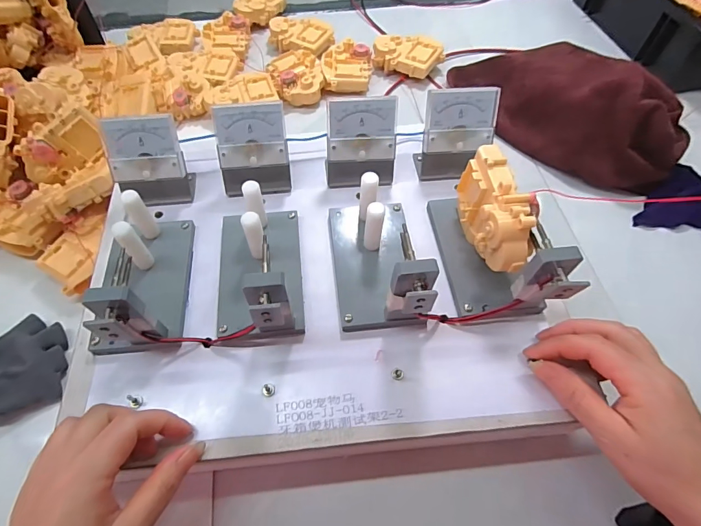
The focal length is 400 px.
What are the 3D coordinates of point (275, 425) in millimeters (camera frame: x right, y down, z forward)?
(-54, 116, 284)

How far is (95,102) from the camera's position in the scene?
0.495 m

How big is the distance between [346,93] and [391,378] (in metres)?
0.430

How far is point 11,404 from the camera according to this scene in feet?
1.081

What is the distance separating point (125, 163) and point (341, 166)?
0.198m

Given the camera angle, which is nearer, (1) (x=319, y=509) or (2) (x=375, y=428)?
(2) (x=375, y=428)

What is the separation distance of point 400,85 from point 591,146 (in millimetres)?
264

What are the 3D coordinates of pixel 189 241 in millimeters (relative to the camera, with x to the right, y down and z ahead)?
(-145, -19, 355)

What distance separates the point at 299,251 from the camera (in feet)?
1.179

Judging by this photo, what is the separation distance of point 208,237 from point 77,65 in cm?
37.3

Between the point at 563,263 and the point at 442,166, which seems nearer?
the point at 563,263

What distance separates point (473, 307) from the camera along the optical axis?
33.0 centimetres

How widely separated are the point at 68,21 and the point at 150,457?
555 mm

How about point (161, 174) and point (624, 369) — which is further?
point (161, 174)

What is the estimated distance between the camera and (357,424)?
0.946ft

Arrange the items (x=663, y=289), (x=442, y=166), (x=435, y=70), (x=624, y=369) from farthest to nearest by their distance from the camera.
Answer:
1. (x=435, y=70)
2. (x=663, y=289)
3. (x=442, y=166)
4. (x=624, y=369)

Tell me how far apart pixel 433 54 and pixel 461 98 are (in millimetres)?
264

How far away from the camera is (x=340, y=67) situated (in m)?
0.571

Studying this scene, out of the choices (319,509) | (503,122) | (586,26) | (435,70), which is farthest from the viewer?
(586,26)

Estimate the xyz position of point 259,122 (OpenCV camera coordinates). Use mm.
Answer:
(-82, -126, 358)

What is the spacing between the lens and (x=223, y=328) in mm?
311

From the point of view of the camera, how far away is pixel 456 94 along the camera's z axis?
1.217 ft

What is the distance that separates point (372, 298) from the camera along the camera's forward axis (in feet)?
1.085
